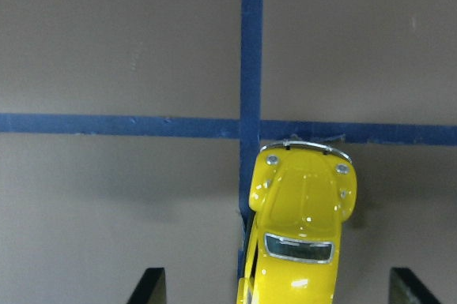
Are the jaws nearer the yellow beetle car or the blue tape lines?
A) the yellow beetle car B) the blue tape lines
A)

